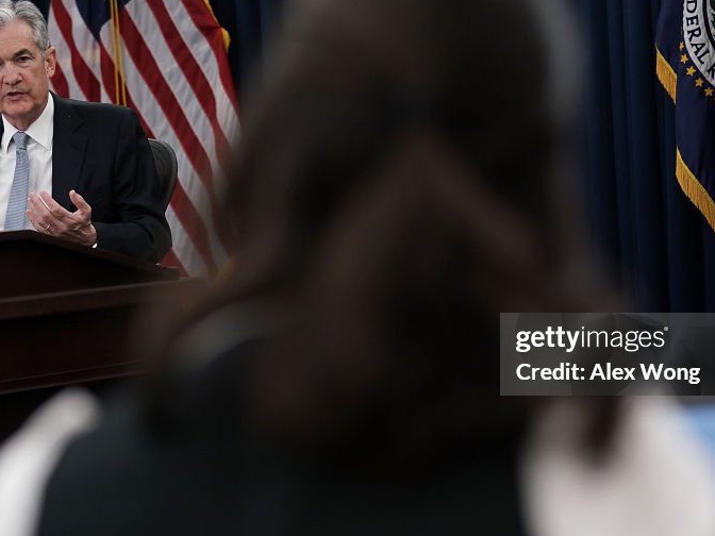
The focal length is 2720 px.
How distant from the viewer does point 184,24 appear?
11.1 metres

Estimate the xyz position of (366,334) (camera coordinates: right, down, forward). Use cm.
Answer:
(0, 3, 137)

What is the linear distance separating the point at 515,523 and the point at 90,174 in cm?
652

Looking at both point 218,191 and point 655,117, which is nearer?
point 218,191

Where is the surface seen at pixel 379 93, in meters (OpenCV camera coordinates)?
(0.01, -0.09, 1.38)

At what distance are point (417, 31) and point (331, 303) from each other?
0.48 feet

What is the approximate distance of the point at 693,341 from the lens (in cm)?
894

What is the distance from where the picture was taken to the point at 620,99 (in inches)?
368

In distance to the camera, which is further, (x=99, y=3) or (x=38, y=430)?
(x=99, y=3)

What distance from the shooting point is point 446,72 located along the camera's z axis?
4.54 ft

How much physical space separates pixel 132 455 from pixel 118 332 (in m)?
5.22

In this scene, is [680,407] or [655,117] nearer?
[680,407]

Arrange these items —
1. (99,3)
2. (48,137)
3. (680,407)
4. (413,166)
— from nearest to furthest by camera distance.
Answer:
(413,166), (680,407), (48,137), (99,3)

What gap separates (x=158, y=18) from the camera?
1123 cm

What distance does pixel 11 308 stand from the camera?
6.25 meters

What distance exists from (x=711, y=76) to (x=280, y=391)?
7.14 metres

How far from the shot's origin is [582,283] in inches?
55.6

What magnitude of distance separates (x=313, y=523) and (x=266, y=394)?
7 centimetres

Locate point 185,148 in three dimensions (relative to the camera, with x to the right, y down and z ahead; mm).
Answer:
(-700, -488, 11099)

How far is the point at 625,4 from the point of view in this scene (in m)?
9.22

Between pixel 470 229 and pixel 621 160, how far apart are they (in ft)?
26.5

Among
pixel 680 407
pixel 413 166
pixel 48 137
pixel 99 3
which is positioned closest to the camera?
pixel 413 166

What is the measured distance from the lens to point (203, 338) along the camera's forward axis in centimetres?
148
